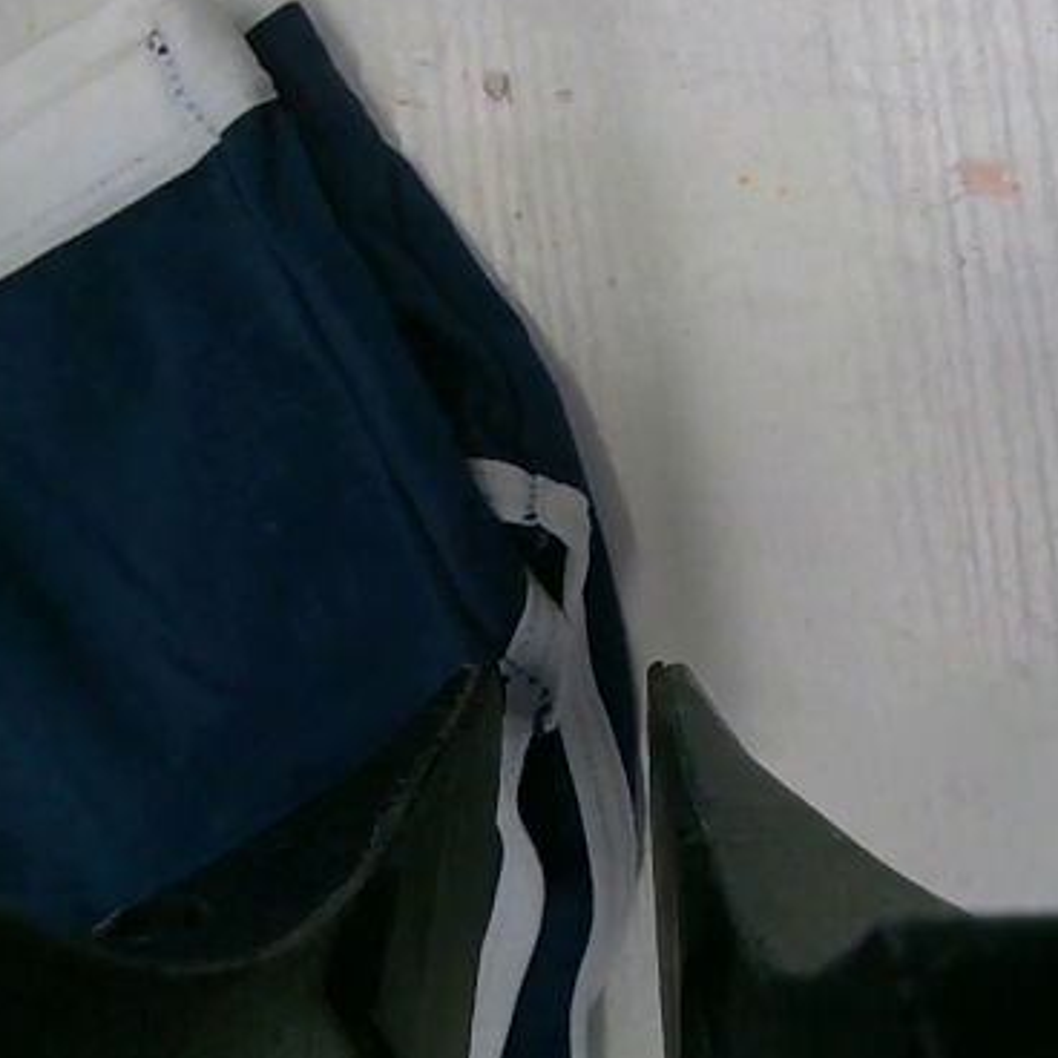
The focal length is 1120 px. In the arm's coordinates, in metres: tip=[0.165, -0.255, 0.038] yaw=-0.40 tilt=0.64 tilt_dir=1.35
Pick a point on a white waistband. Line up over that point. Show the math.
White waistband: pixel (119, 104)
Going straight down, the gripper lands at: (599, 626)
Gap right in the picture ≈ -0.070 m
Gap up in the picture ≈ 0.075 m
Picture right, in the arm's axes = (cos(yaw), sin(yaw)) = (cos(-0.40), sin(-0.40)) = (0.921, -0.389)
Picture up, in the arm's axes = (-sin(yaw), cos(yaw)) = (0.389, 0.921)
Move = gap right · picture right + gap up · picture up = -0.070 · (0.921, -0.389) + 0.075 · (0.389, 0.921) = (-0.035, 0.096) m
Goal = tip + move = (0.165, -0.255) + (-0.035, 0.096) = (0.130, -0.159) m
Length of the move = √((-0.035)² + 0.096²) = 0.102 m
Lined up to begin with (within 0.02 m)? 0.102 ≥ 0.02, so no
